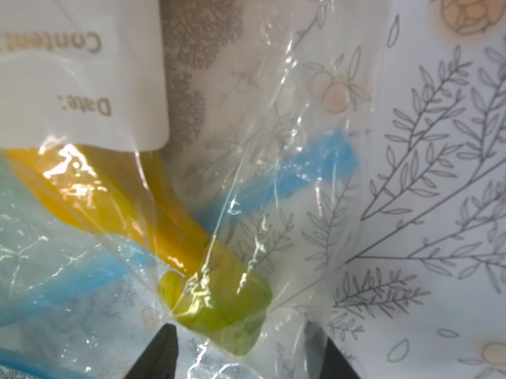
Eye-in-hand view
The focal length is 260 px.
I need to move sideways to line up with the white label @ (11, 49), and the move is 5.3 cm left.
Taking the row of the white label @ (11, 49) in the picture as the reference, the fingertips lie below it.
